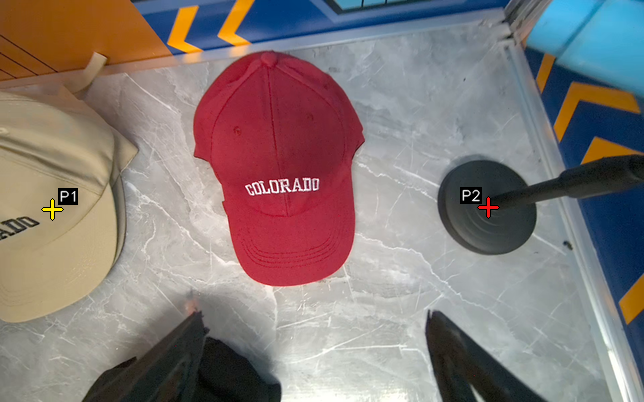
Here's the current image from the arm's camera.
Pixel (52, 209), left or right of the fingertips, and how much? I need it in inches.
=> left by 12.2 in
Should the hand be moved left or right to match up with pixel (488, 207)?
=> right
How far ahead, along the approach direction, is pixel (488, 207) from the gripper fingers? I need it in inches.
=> 7.2 in
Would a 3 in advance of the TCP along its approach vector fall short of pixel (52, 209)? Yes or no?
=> yes
